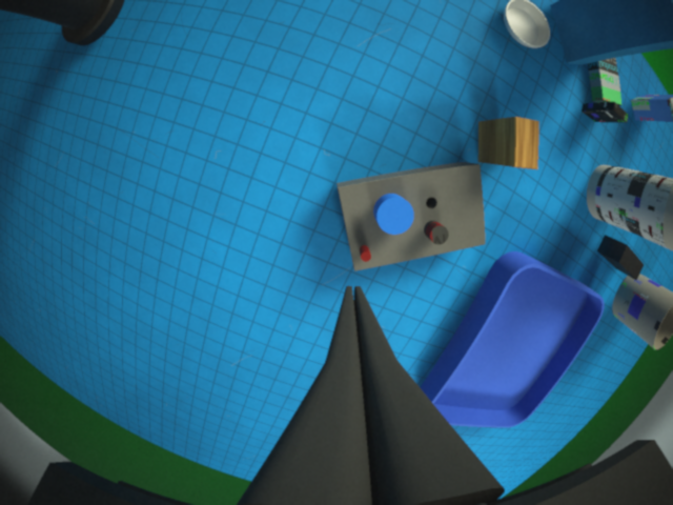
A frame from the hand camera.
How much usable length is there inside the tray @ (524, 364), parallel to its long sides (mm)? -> approximately 211 mm
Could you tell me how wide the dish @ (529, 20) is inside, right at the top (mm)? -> approximately 50 mm
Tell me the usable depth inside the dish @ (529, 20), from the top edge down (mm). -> approximately 12 mm
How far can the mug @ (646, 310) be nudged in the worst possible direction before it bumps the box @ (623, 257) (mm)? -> approximately 36 mm
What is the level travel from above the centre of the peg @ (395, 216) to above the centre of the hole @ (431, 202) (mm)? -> approximately 33 mm
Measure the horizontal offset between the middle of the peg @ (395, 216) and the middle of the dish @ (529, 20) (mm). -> approximately 235 mm
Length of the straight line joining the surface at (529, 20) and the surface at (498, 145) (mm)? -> approximately 159 mm
